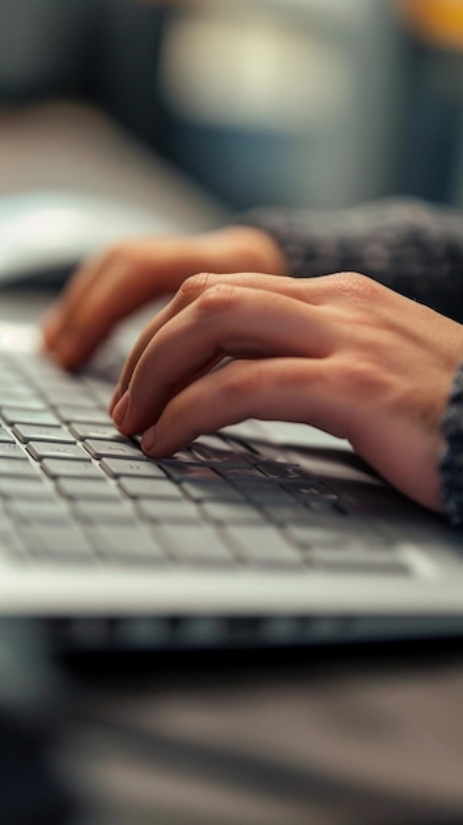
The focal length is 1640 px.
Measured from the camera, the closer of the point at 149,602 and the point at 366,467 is the point at 149,602.
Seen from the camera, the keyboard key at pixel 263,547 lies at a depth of 0.36 m.
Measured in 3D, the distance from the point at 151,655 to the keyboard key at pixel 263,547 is 0.04 m.
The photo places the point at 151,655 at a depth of 0.34 m.
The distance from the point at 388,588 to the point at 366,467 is 0.06 m.
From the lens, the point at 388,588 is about 0.36 m away.
